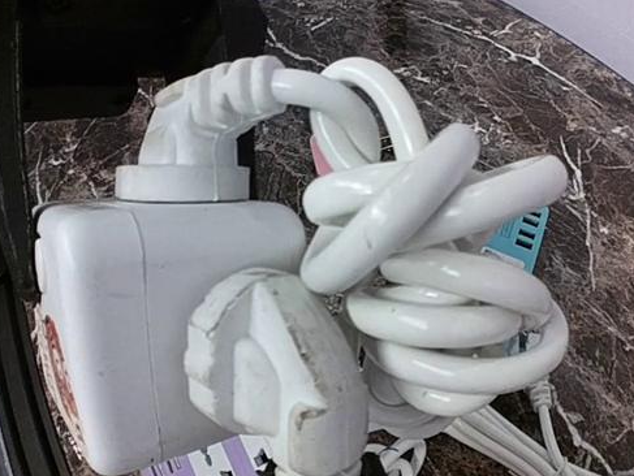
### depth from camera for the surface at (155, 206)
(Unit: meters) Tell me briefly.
The distance from the camera to the surface at (155, 206) is 0.086 meters.

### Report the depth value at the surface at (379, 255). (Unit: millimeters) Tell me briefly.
The distance between the lens and the surface at (379, 255) is 72 millimeters.

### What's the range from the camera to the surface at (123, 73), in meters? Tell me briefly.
The range from the camera to the surface at (123, 73) is 0.141 meters.

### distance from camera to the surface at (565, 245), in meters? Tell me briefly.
Seen from the camera, the surface at (565, 245) lies at a depth of 0.332 meters.

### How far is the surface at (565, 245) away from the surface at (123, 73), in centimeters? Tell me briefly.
From the surface at (565, 245) to the surface at (123, 73) it is 34.1 centimeters.

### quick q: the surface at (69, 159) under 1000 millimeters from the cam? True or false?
true

